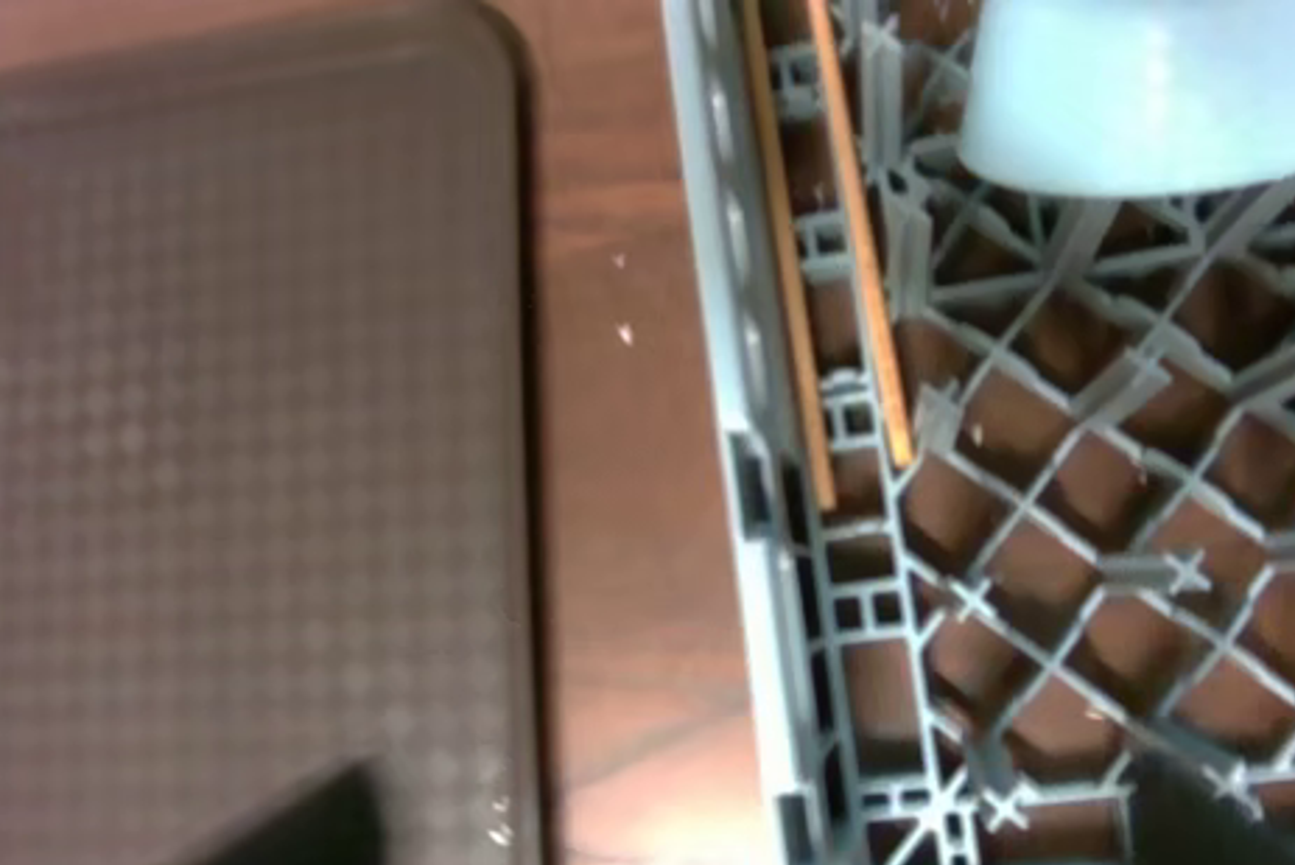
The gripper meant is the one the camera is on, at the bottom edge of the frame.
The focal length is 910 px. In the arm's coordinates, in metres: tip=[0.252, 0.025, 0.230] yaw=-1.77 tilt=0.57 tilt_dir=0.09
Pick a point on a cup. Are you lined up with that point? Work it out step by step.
Cup: pixel (1139, 96)
Where the gripper would land: (855, 675)
Gap right in the image ≈ 0.075 m
Gap up in the image ≈ 0.147 m
Image right, in the arm's axes = (cos(yaw), sin(yaw)) = (cos(-1.77), sin(-1.77)) = (-0.198, -0.980)
Image up, in the arm's axes = (-sin(yaw), cos(yaw)) = (0.980, -0.198)
Move = gap right · image right + gap up · image up = 0.075 · (-0.198, -0.980) + 0.147 · (0.980, -0.198) = (0.129, -0.103) m
New position = tip + move = (0.252, 0.025) + (0.129, -0.103) = (0.381, -0.078) m
Length of the move = √(0.129² + (-0.103)²) = 0.165 m
Lined up (within 0.02 m)? 0.165 ≥ 0.02, so no
